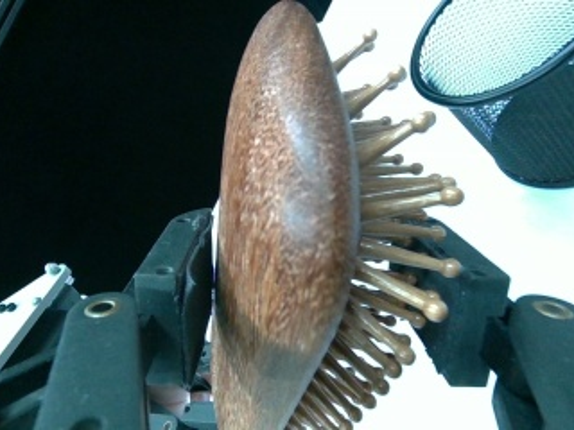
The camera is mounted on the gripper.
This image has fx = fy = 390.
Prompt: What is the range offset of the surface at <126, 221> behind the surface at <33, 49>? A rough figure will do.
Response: Approximately 0.27 m

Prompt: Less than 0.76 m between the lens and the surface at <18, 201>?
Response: Nope

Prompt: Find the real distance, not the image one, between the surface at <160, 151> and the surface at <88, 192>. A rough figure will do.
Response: Approximately 0.26 m

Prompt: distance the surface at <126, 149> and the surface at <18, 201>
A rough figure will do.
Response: Approximately 0.33 m

